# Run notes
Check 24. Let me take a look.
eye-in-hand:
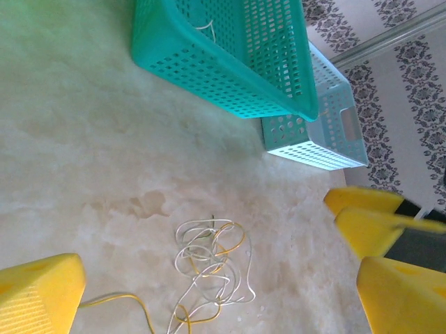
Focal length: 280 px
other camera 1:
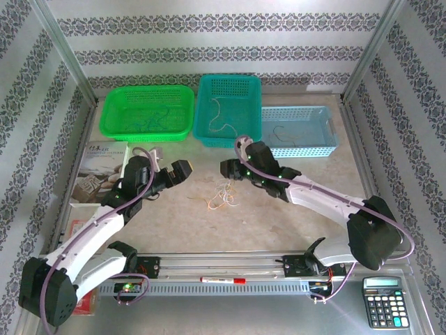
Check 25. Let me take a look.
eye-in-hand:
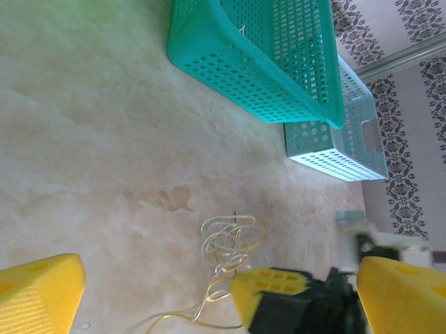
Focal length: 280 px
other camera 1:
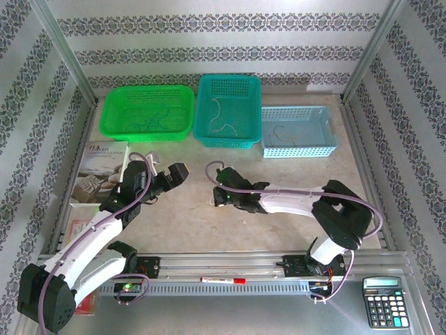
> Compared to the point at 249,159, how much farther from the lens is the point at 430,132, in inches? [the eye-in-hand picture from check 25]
12.1 in
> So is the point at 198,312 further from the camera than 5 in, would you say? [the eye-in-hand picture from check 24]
yes
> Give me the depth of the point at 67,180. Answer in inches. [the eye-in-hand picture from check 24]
8.7 in
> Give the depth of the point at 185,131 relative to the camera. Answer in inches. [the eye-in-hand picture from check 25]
11.9 in
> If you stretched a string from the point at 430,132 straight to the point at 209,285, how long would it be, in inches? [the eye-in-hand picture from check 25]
28.1 in
